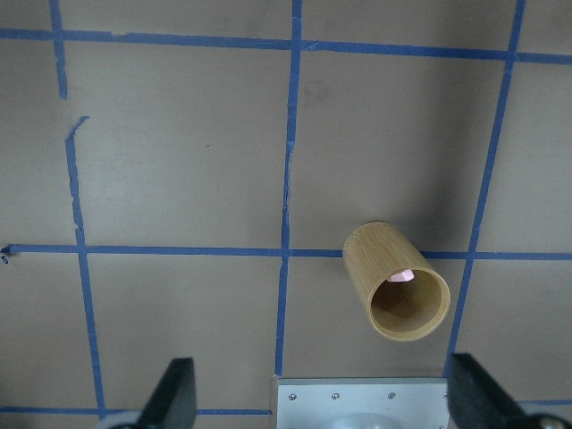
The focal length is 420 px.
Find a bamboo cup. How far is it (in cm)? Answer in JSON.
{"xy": [406, 310], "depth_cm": 44.7}
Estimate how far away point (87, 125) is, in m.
0.45
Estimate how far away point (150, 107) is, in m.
0.45
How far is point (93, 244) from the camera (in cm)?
49.7
